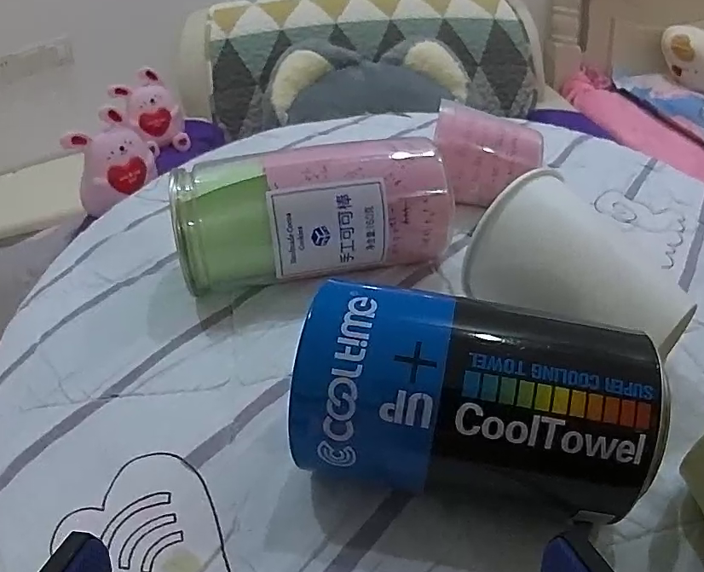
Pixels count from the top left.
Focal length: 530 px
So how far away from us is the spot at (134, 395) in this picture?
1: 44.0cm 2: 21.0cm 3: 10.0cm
2

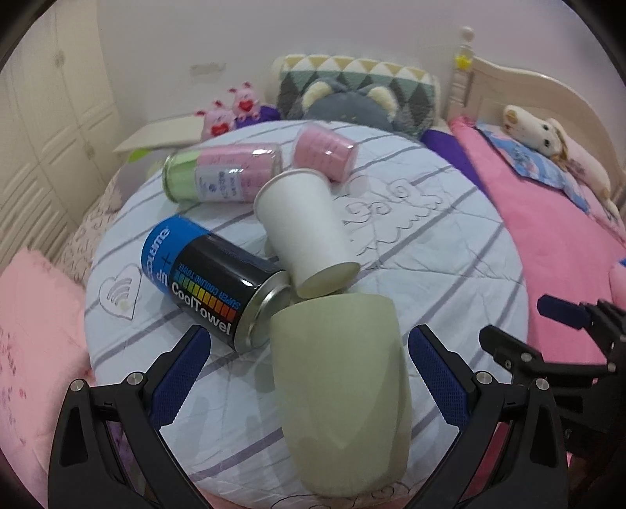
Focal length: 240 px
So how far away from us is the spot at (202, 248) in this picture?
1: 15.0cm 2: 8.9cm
1

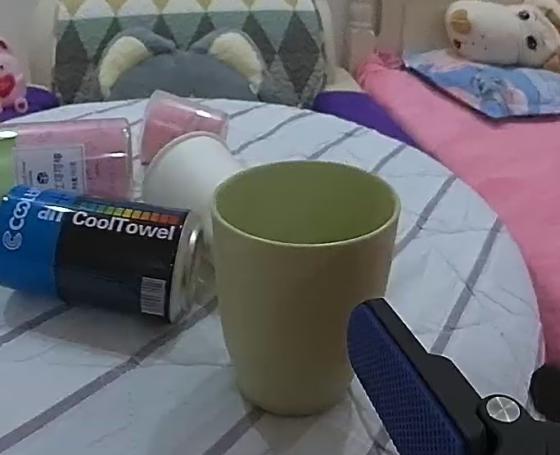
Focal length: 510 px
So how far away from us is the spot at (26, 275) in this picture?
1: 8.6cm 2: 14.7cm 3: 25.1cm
3

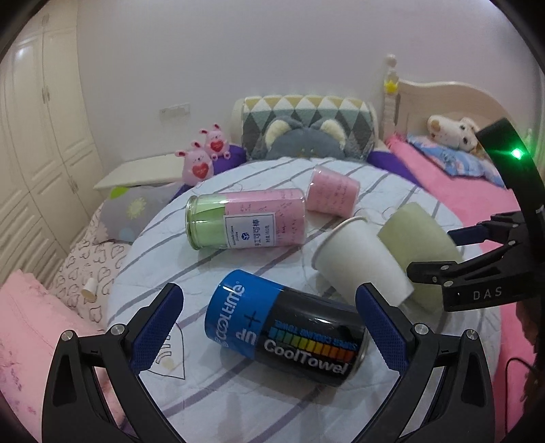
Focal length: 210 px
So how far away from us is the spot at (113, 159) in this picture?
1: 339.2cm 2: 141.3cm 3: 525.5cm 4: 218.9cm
2

